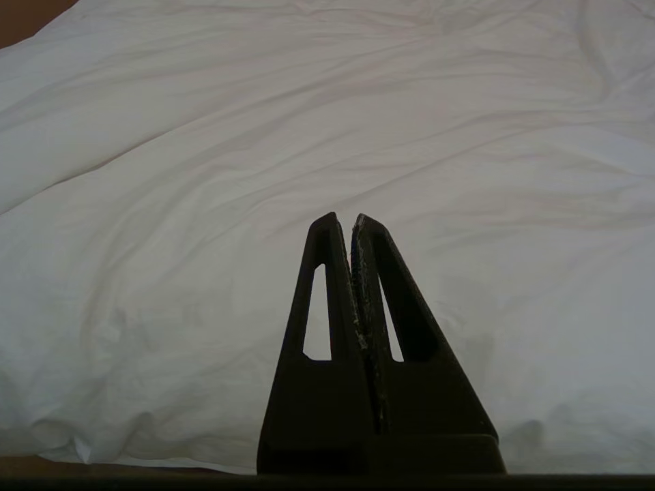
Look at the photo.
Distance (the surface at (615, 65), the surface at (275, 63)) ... 560mm.
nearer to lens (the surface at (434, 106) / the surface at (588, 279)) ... The surface at (588, 279).
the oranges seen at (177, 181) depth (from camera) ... Not visible.
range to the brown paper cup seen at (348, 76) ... Not in this picture.
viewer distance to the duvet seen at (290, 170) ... 469mm.
